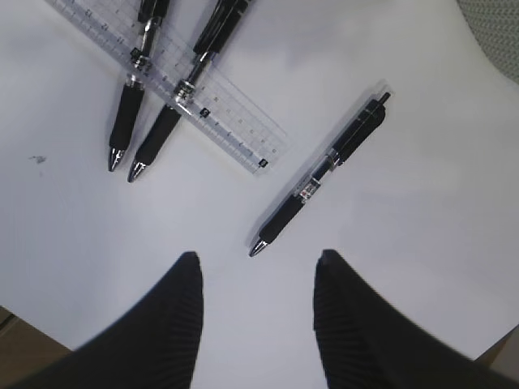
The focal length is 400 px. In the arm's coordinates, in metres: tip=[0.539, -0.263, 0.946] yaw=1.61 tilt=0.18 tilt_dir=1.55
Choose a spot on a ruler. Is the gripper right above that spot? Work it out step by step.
Ruler: pixel (237, 136)
Where the gripper would land: (210, 123)
Gap right in the picture ~ 0.017 m
Gap up in the picture ~ -0.010 m
Picture right, in the arm's axes = (cos(yaw), sin(yaw)) = (cos(1.61), sin(1.61)) = (-0.039, 0.999)
Picture up, in the arm's axes = (-sin(yaw), cos(yaw)) = (-0.999, -0.039)
Move = gap right * picture right + gap up * picture up = 0.017 * (-0.039, 0.999) + (-0.010) * (-0.999, -0.039) = (0.009, 0.017) m
Target = tip + move = (0.539, -0.263) + (0.009, 0.017) = (0.548, -0.246) m
Length of the move = sqrt(0.009**2 + 0.017**2) = 0.019 m
Lined up (within 0.02 m)? 0.019 < 0.02, so yes
